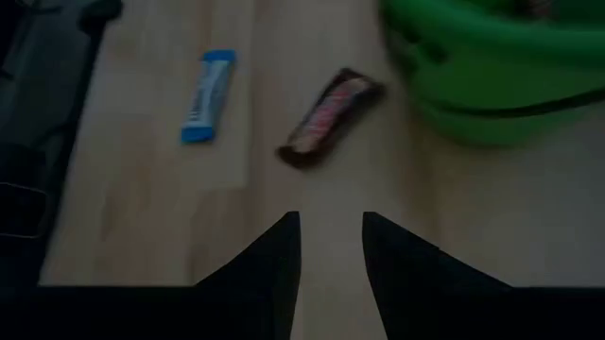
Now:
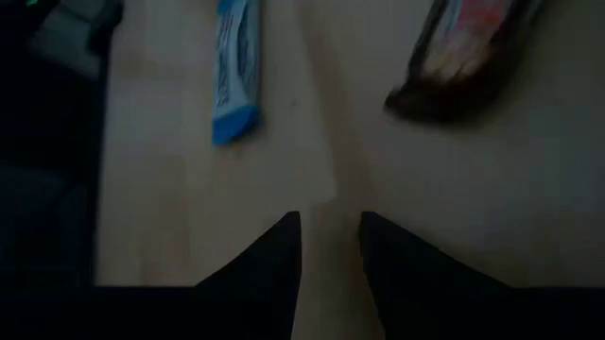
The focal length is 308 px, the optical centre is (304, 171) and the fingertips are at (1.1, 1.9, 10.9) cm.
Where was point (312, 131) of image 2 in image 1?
[240, 152]
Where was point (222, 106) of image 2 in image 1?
[192, 121]
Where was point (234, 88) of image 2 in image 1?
[204, 115]
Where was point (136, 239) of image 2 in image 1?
[105, 181]
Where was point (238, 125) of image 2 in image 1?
[200, 136]
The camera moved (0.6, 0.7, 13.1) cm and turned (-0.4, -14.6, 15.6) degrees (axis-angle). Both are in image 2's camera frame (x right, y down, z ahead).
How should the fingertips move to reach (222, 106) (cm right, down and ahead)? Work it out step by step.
Same point in image 1: (192, 121)
Lens distortion: small
Without the rotation = (192, 121) rotated by (0.4, 14.6, -15.6) degrees = (265, 142)
Parallax in x = 265 − 222 = 43 px
Pixels from centre = 265 − 304 = -39 px
Depth = (focal length × move right − pixels from centre × move ahead) ÷ parallax = (308 × 0.6 − (-39) × 13.1) ÷ 43 = (184.8 − (-510.9)) ÷ 43 = 695.7 ÷ 43 = 16.2 cm
Right of the camera = (x − centre x) × depth ÷ focal length = (222 − 304) × 16.2 ÷ 308 = -4.3 cm
Down from the camera = (y − centre y) × depth ÷ focal length = (106 − 171) × 16.2 ÷ 308 = -3.4 cm
Offset = (right, down, depth) − fingertips = (-4.3, -3.4, 16.2) − (1.1, 1.9, 10.9) = (-5.4, -5.3, 5.3) cm
Between the fingers? no
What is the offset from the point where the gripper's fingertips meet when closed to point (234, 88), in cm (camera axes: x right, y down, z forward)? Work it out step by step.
Same point in image 1: (204, 115)
Lens distortion: small
Without the rotation = (204, 115) rotated by (0.4, 14.6, -15.6) degrees = (274, 133)
Parallax in y = 133 − 88 = 45 px
Pixels from centre = 133 − 171 = -38 px
Depth = (focal length × move down − pixels from centre × move ahead) ÷ parallax = (308 × 0.7 − (-38) × 13.1) ÷ 45 = (215.6 − (-497.8)) ÷ 45 = 713.4 ÷ 45 = 15.9 cm
Right of the camera = (x − centre x) × depth ÷ focal length = (234 − 304) × 15.9 ÷ 308 = -3.6 cm
Down from the camera = (y − centre y) × depth ÷ focal length = (88 − 171) × 15.9 ÷ 308 = -4.3 cm
Offset = (right, down, depth) − fingertips = (-3.6, -4.3, 15.9) − (1.1, 1.9, 10.9) = (-4.7, -6.2, 5.0) cm
Between the fingers? no
